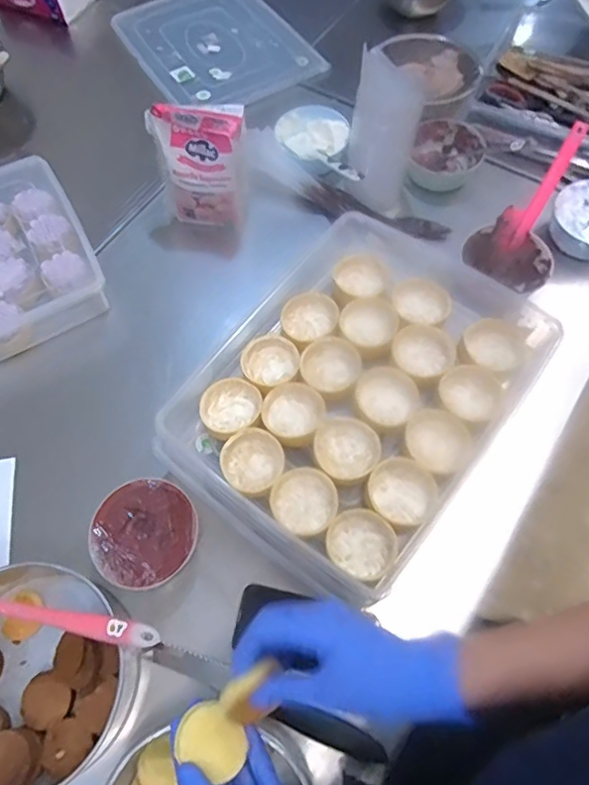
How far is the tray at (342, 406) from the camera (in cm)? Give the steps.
Opposite edges: (449, 251), (244, 536)
Actual size ≈ 39.0 cm
Size in the image = √((449 - 244)² + (536 - 251)²) = 351 px
Focal length ≈ 550 px
Depth = focal length · actual size / size in the image = 550 · 39.0 / 351 = 61.1 cm
